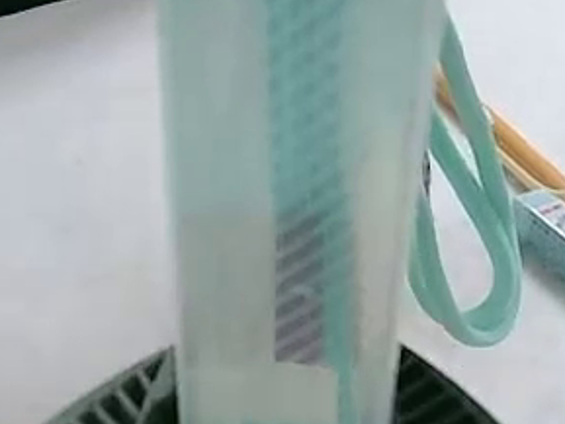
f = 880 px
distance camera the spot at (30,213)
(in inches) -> Approx. 13.6 inches
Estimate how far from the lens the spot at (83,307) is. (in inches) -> Approx. 12.1 inches
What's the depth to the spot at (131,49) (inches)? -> Approx. 16.6 inches
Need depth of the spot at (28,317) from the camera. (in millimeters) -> Approx. 306 millimeters
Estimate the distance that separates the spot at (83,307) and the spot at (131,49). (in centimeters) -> Approx. 16.1 centimeters
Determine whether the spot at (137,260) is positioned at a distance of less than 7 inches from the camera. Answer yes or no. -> No
